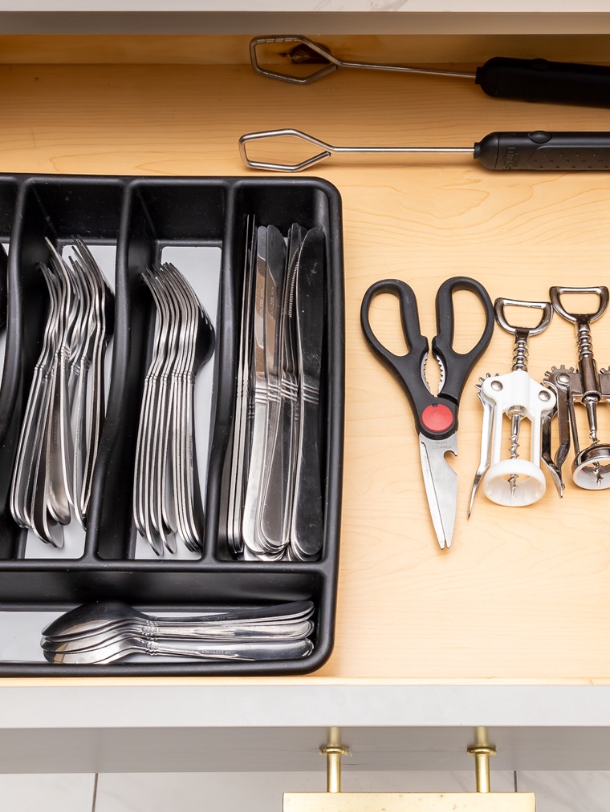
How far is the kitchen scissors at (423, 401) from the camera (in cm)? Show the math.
Opposite edges: (364, 293), (451, 539)
Physical span across the line of sight ≈ 20.6 cm
Apparent span = √((451 - 364)² + (539 - 293)²) = 261 px
Focal length ≈ 880 px
Depth = focal length × physical span / apparent span = 880 × 20.6 / 261 = 69.5 cm
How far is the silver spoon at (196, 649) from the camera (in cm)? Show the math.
Opposite edges: (44, 651), (313, 646)
Physical span across the line of sight ≈ 17.6 cm
Apparent span = √((313 - 44)² + (651 - 646)²) = 269 px
Depth = focal length × physical span / apparent span = 880 × 17.6 / 269 = 57.6 cm
